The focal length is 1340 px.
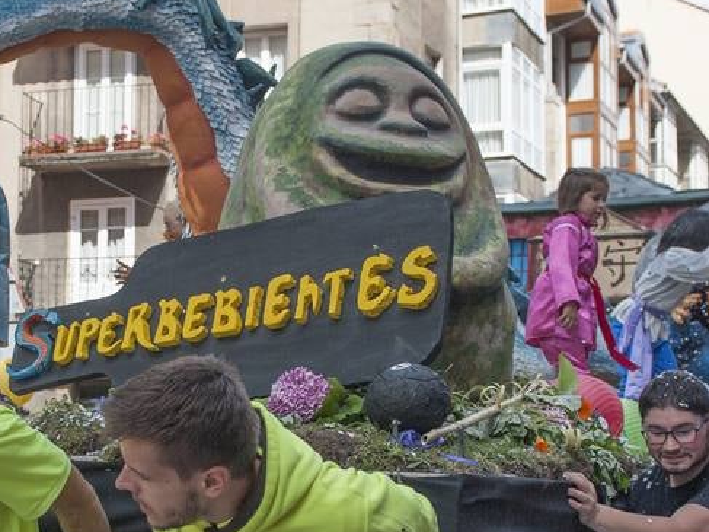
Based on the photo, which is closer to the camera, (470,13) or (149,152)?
(149,152)

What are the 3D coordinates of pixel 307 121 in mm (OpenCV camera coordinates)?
(-215, -634, 6007)

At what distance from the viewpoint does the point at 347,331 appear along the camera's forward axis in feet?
16.7

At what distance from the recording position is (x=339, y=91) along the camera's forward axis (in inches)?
238

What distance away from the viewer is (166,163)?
23.0 metres

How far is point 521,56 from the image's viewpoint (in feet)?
95.2

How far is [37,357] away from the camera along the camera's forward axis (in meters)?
5.95

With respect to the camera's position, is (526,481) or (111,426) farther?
(526,481)

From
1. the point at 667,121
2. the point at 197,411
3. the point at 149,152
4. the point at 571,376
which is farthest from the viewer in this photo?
the point at 667,121

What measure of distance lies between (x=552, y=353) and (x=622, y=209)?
30.7 ft

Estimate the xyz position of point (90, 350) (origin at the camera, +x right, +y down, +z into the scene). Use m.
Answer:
(-1.16, 0.37, 5.78)

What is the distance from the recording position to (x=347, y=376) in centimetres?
496

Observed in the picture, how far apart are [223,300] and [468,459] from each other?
6.10ft

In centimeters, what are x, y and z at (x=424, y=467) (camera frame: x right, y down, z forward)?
(20, 58, 386)

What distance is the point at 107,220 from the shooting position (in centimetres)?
2376

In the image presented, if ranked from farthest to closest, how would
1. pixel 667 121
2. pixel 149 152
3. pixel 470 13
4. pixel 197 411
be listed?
pixel 667 121, pixel 470 13, pixel 149 152, pixel 197 411

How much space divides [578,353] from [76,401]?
2604mm

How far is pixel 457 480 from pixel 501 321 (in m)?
2.20

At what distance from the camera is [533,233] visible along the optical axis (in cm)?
1660

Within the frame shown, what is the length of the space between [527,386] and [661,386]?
2.81 feet

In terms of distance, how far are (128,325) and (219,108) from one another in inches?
83.3

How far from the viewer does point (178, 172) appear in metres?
7.75

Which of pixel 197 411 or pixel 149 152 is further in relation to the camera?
pixel 149 152
